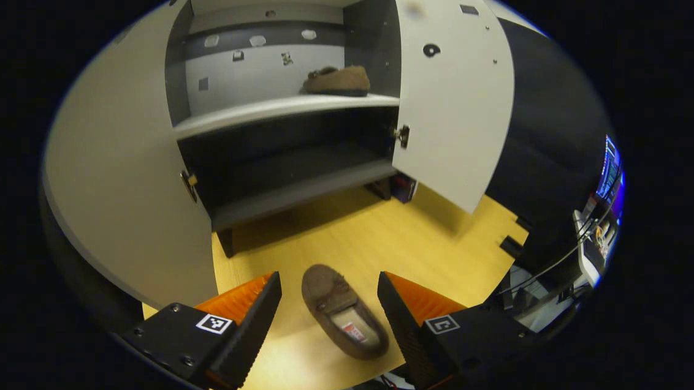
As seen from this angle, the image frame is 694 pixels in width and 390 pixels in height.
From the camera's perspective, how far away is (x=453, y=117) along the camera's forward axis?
0.315 metres

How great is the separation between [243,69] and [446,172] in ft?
2.002

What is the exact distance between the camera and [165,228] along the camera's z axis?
0.454 ft

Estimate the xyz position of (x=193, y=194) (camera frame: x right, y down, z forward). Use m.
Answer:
(-0.255, -0.001, 0.253)

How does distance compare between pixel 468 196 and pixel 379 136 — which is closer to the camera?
pixel 468 196

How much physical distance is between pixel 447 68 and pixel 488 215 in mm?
531

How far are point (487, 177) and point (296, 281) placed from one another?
1.432 ft

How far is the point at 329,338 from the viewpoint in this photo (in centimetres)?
25.1

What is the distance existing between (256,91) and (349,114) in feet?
1.082

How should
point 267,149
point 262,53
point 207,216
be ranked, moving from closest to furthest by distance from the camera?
point 207,216, point 262,53, point 267,149

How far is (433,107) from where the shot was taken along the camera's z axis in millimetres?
343

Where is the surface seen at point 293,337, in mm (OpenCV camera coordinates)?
(-85, 282, 243)

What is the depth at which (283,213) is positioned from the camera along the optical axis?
0.513 metres

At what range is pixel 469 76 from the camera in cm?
24.2

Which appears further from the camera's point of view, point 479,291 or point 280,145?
point 280,145

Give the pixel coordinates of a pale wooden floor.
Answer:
(361,240)

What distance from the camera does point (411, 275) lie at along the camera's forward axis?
0.371 m

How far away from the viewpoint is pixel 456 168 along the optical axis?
356mm
